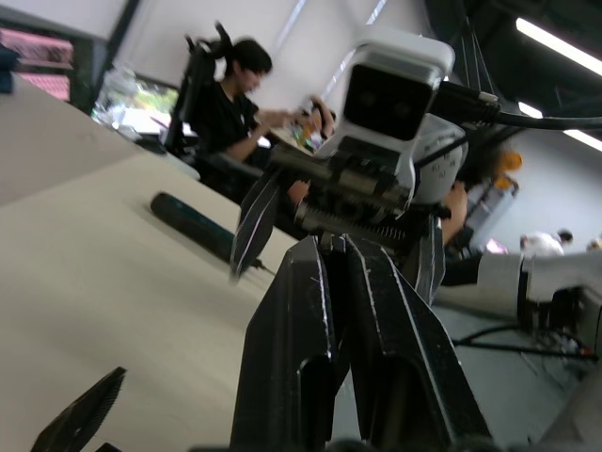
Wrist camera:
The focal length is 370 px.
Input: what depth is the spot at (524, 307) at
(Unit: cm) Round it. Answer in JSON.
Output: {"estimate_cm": 33}
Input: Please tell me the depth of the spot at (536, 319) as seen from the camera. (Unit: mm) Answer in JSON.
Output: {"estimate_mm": 320}
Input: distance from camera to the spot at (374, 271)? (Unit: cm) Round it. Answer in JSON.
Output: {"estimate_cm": 7}
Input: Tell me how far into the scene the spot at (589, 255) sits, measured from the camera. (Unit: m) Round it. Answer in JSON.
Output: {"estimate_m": 0.31}
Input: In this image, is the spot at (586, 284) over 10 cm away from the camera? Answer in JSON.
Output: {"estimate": true}
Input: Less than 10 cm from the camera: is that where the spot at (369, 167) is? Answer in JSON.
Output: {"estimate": false}
